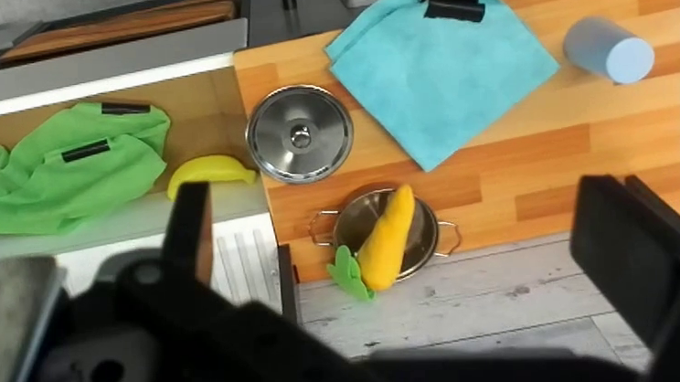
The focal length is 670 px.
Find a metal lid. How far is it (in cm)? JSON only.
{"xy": [301, 121], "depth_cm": 61.9}
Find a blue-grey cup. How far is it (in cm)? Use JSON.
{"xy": [605, 49], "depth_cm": 55.8}
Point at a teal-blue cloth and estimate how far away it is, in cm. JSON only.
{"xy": [434, 72], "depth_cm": 60.2}
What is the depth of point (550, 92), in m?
0.629
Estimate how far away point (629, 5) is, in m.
0.591
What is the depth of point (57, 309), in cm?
10.5
